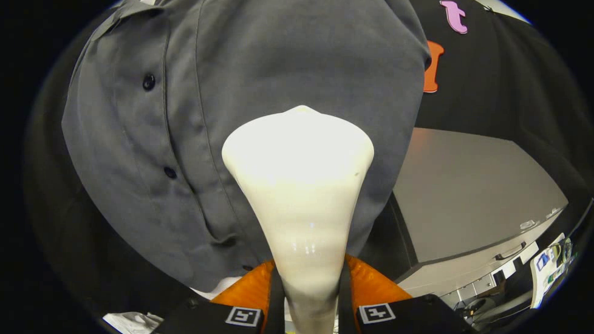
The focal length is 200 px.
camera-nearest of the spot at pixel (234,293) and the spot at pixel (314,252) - the spot at pixel (234,293)
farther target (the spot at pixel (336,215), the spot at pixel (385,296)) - the spot at pixel (336,215)
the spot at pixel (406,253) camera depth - 16.0 cm
